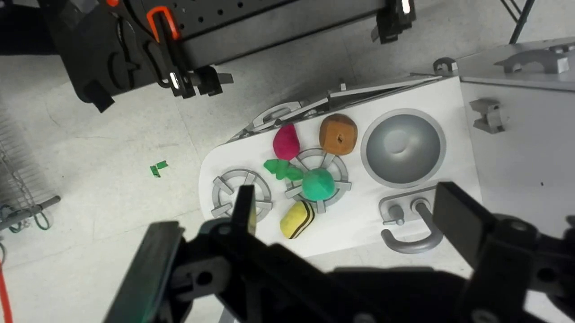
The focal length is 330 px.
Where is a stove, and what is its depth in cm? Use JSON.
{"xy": [348, 231], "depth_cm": 71.4}
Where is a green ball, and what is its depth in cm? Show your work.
Location: (318, 184)
Opposite edges: (301, 185), (335, 183)
Size in the image = √((335 - 301)² + (185 - 183)²) = 34 px
True size ≈ 6.7 cm
Depth = focal length · true size / size in the image = 330 · 6.7 / 34 = 65.0 cm
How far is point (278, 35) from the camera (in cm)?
40.2
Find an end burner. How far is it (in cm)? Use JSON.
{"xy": [224, 185], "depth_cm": 72.4}
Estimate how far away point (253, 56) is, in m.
1.138
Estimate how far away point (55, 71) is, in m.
1.275
